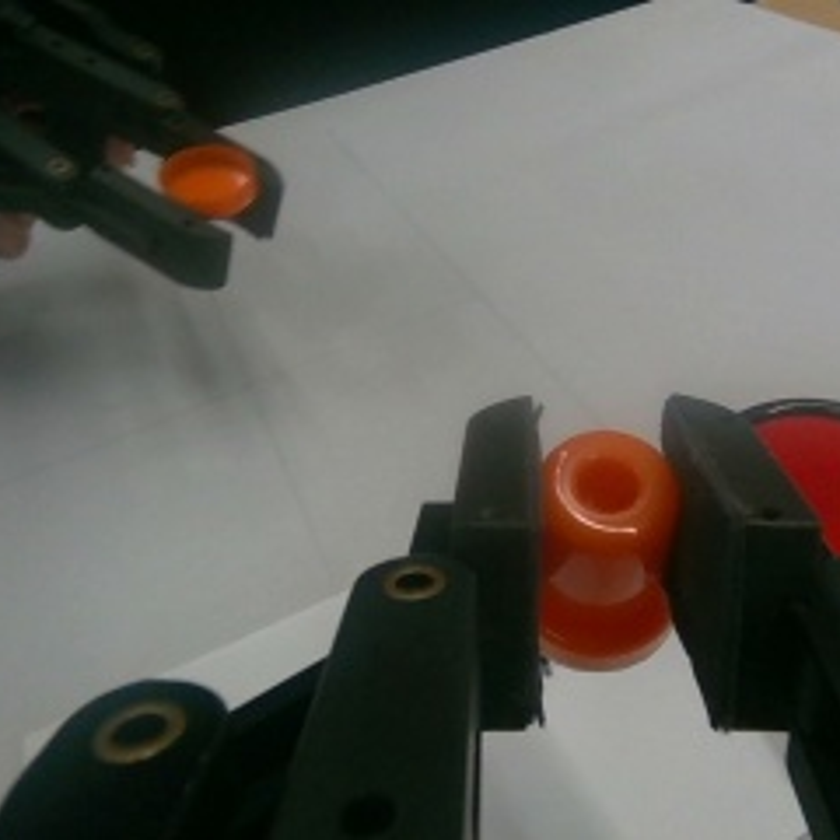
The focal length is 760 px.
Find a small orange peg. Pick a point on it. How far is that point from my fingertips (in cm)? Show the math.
Where the fingertips would meet: at (594, 463), depth ≈ 11.2 cm
Small orange peg: at (208, 173), depth ≈ 21.9 cm
Ahead = object depth - fingertip depth = 21.9 - 11.2 = 10.7 cm
Right of the fingertips ≈ -10.3 cm
Down from the fingertips ≈ -7.7 cm
Straight-line distance = √(ahead² + right² + down²) = √(10.7² + (-10.3)² + (-7.7)²) = 16.7 cm
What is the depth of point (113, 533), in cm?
22.8
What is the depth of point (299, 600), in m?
0.203
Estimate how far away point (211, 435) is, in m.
0.255
